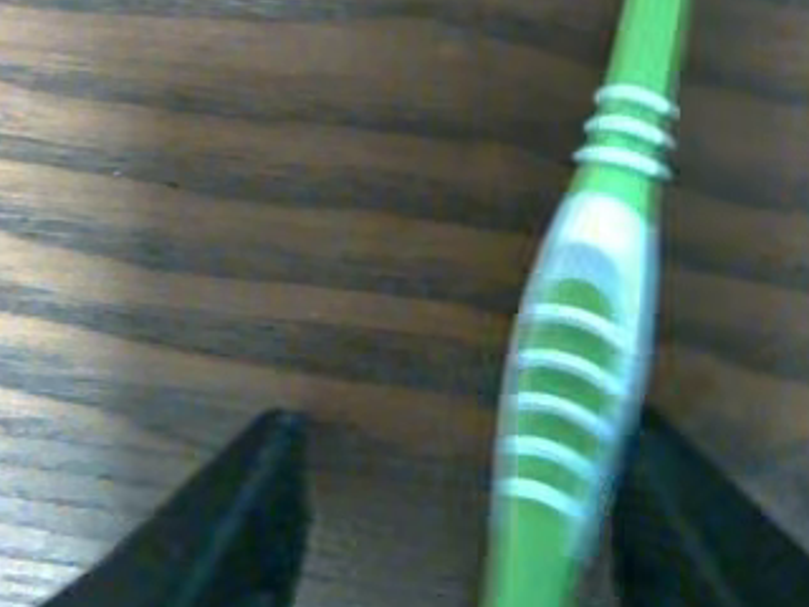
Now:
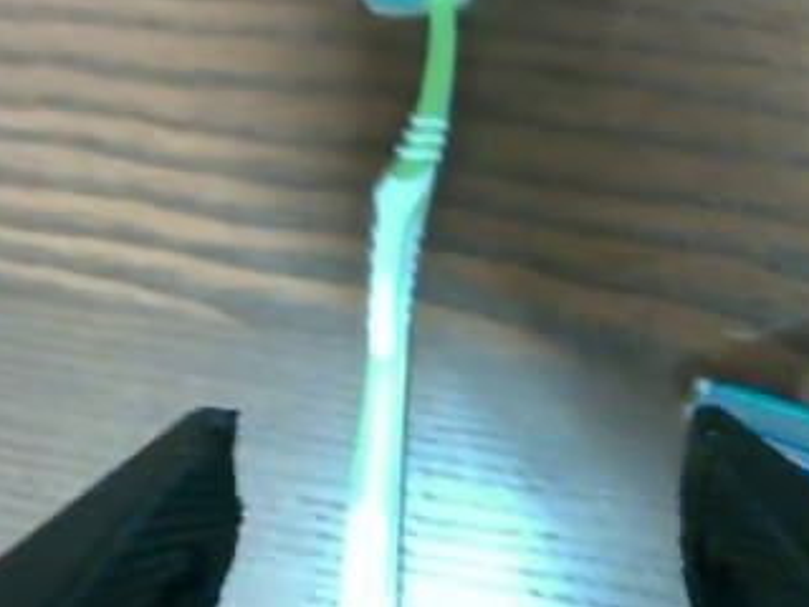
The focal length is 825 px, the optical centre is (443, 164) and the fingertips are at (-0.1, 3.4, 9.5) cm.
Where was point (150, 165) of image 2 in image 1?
[1, 158]
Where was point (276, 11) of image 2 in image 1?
out of view
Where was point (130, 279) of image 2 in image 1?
out of view
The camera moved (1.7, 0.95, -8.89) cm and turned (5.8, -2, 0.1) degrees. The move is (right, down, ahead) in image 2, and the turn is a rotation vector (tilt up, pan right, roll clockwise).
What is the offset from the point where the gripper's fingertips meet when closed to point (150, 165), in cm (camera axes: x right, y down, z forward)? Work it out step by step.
Same point in image 1: (1, 158)
Lens distortion: small
With the camera's turn undone = (1, 158) rotated by (-5.8, 2, -0.1) degrees = (36, 242)
Shift in x = 36 - 150 = -114 px
Pixels from centre = 36 - 443 = -407 px
Depth = (focal length × move right - pixels from centre × move ahead) / shift = (825 × 1.7 - (-407) × (-8.89)) / (-114) = (1402.5 - 3618.23) / (-114) = -2215.73 / (-114) = 19.4 cm
Right of the camera = (x - centre x) × depth / focal length = (150 - 443) × 19.4 / 825 = -6.9 cm
Down from the camera = (y - centre y) × depth / focal length = (165 - 164) × 19.4 / 825 = 0.0 cm
Offset = (right, down, depth) - fingertips = (-6.9, 0.0, 19.4) - (-0.1, 3.4, 9.5) = (-6.8, -3.4, 9.9) cm
Between the fingers? no
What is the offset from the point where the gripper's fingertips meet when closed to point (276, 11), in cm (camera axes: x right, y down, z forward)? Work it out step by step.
Same point in image 1: out of view, so can't triangulate
Estimated depth ≈ 19.5 cm
Right of the camera = (x - centre x) × depth / focal length = (276 - 443) × 19.5 / 825 = -3.9 cm
Down from the camera = (y - centre y) × depth / focal length = (11 - 164) × 19.5 / 825 = -3.6 cm
Offset = (right, down, depth) - fingertips = (-3.9, -3.6, 19.5) - (-0.1, 3.4, 9.5) = (-3.8, -7.0, 10.0) cm
Between the fingers? no
